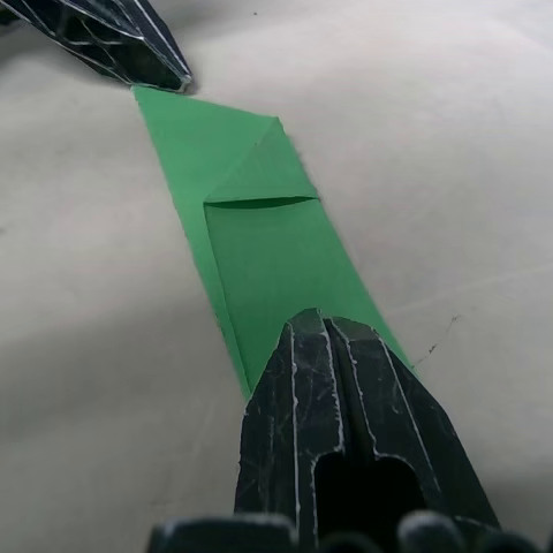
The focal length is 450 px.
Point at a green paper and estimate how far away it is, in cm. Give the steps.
Location: (270, 258)
Endpoints: (193, 253), (321, 205)
Size in the image = √((321 - 193)² + (253 - 205)²) = 137 px
True size ≈ 3.7 cm
Distance = focal length × true size / size in the image = 450 × 3.7 / 137 = 12.2 cm
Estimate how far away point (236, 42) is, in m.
0.167
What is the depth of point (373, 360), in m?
0.076
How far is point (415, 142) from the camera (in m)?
0.141
